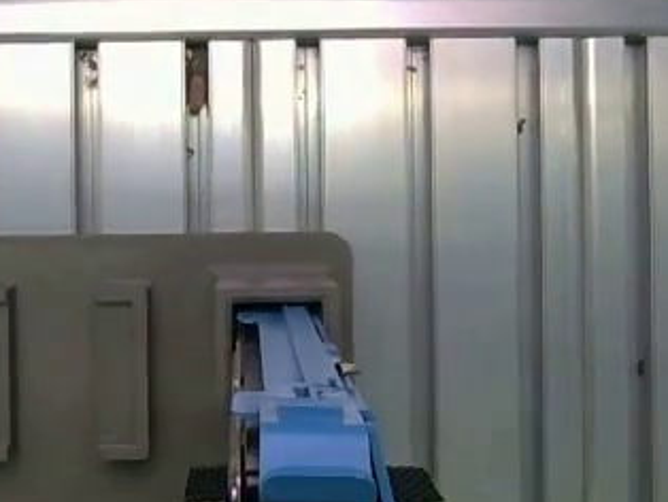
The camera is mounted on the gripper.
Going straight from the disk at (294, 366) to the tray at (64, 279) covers 5.3 inches.
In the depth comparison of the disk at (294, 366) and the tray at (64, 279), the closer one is the disk.
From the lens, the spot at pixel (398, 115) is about 11.9 inches away.
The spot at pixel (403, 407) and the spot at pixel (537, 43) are 5.5 inches apart.
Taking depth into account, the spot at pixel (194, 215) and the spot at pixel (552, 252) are 5.1 inches apart.
